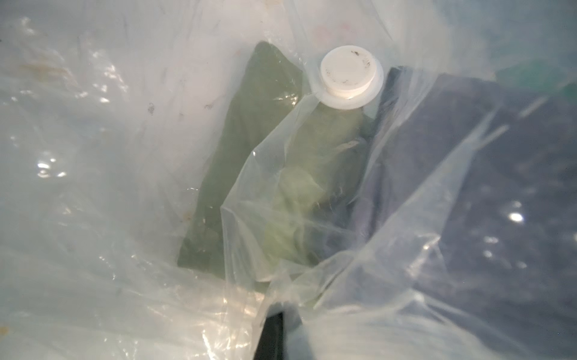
Q: depth from camera for pixel x=121, y=12
[A] 12.3 inches
[B] 6.2 inches
[C] 24.5 inches
A: [B] 6.2 inches
Q: what depth is pixel x=157, y=148 at
[A] 5.8 inches
[B] 3.0 inches
[C] 11.4 inches
[D] 1.5 inches
A: [A] 5.8 inches
Q: If I'm looking through this camera, how far away is pixel x=53, y=73?
[A] 10.5 inches
[B] 5.3 inches
A: [B] 5.3 inches
Q: Please tell me the depth of pixel x=137, y=114 as seen from the camera.
[A] 10.2 inches
[B] 5.8 inches
A: [B] 5.8 inches
Q: Is pixel x=84, y=222 less than 2 inches away from where the picture was taken?
[A] No
[B] Yes
A: [A] No
Q: In this photo, does pixel x=146, y=280 lie less than 7 inches from the point the shot was taken from?
[A] No
[B] Yes
A: [B] Yes
